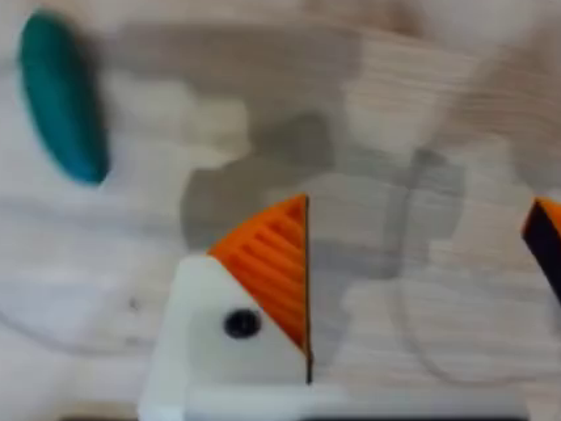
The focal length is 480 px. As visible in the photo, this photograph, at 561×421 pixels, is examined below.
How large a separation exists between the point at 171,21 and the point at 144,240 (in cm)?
13.1

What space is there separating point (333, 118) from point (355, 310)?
0.129m

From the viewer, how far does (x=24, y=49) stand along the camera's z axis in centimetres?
26.0

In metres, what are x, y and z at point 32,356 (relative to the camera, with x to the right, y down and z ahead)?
(-0.151, 0.089, 0.296)

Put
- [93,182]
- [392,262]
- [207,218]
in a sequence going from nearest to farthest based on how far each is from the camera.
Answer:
[93,182], [207,218], [392,262]

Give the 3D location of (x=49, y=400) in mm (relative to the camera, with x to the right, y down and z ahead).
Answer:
(-144, 119, 301)

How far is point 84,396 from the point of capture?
304 millimetres

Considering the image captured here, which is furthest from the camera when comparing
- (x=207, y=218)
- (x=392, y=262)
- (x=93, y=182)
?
(x=392, y=262)

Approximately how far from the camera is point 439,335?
0.334 meters

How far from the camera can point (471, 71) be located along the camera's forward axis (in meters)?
0.315

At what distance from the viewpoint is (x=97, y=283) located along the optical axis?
0.296 m

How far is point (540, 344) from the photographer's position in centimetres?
34.8

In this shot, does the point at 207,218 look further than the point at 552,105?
No

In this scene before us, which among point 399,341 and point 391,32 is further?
point 399,341

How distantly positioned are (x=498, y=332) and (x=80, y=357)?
0.287 m

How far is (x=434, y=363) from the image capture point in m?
0.337

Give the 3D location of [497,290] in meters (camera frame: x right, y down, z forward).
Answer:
(0.157, 0.058, 0.336)

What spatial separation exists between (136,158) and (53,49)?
0.232 feet

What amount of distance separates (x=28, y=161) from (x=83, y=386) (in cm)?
14.1

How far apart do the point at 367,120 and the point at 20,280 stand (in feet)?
0.767

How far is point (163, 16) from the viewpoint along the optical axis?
285 mm

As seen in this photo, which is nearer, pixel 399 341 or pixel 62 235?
pixel 62 235

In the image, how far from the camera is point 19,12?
274mm
